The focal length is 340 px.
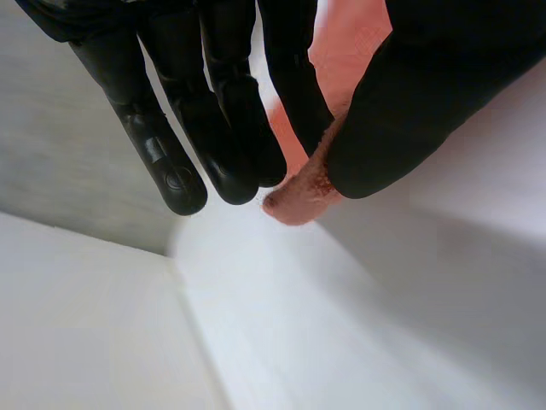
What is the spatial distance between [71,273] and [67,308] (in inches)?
3.74

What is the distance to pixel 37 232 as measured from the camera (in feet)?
1.905

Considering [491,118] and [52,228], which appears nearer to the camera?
[491,118]

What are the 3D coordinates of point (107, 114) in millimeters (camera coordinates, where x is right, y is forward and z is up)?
(-309, 617, 172)

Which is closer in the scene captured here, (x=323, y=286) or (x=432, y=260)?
(x=432, y=260)

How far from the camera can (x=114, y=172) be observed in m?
0.652

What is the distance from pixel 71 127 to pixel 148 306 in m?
0.351

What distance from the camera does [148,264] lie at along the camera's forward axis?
25.59 inches

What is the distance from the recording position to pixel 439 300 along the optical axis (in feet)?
0.728

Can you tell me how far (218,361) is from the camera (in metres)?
0.407

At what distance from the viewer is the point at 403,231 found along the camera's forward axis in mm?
260

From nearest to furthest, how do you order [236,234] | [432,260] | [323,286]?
1. [432,260]
2. [323,286]
3. [236,234]

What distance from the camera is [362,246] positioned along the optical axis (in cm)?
28.7

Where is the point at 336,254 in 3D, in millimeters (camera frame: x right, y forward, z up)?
(58, 308, -43)

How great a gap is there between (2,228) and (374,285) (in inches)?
23.48

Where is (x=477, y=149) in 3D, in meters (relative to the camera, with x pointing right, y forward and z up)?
(0.142, 0.233, 0.041)

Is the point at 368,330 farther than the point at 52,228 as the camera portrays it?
No

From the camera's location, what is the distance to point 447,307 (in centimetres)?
21.7

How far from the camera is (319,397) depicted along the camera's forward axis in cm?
27.4

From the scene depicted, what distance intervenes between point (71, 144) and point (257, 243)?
1.395 ft

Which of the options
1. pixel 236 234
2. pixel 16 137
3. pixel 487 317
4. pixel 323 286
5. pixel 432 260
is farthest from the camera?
pixel 16 137

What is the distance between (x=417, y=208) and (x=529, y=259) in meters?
0.081

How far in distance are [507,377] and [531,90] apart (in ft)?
0.584
